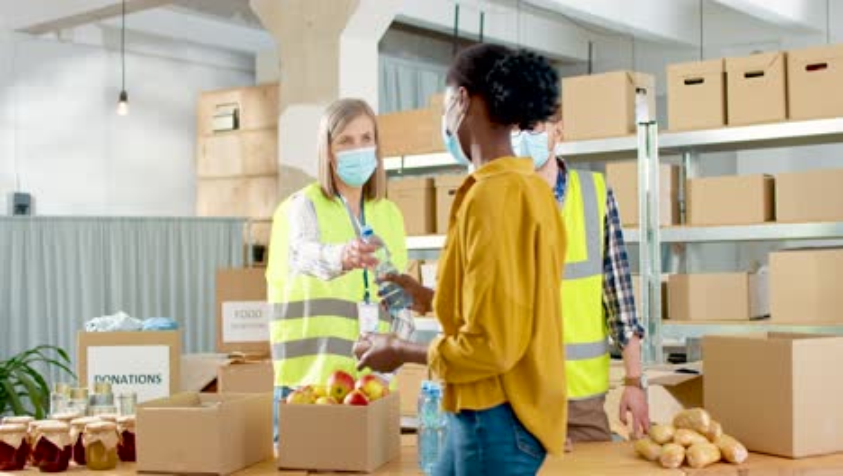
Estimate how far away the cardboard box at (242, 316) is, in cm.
450.4
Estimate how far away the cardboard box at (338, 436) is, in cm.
219.5
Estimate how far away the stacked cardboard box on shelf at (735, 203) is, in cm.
478.1
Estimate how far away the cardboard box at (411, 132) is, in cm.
564.5
